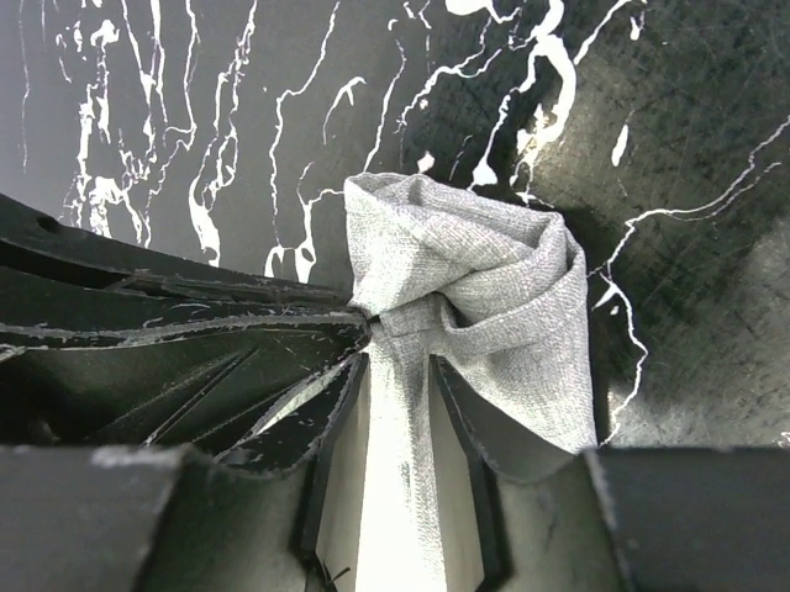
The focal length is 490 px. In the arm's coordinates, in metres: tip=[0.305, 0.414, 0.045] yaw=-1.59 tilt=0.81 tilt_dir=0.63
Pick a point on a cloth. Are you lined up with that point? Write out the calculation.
Cloth: pixel (473, 280)
Going straight down, the gripper lands at: (394, 364)
Offset right in the picture: about 0.024 m
Offset up in the picture: about 0.028 m
Picture right, in the arm's axes = (cos(yaw), sin(yaw)) = (cos(-1.59), sin(-1.59)) = (-0.019, -1.000)
Picture up, in the arm's axes = (-sin(yaw), cos(yaw)) = (1.000, -0.019)
Move = offset right * picture right + offset up * picture up = 0.024 * (-0.019, -1.000) + 0.028 * (1.000, -0.019) = (0.028, -0.025) m
Target = tip + move = (0.305, 0.414) + (0.028, -0.025) = (0.333, 0.389) m
Distance to move = sqrt(0.028^2 + (-0.025)^2) = 0.038 m
Lined up (within 0.02 m)? 0.038 >= 0.02, so no
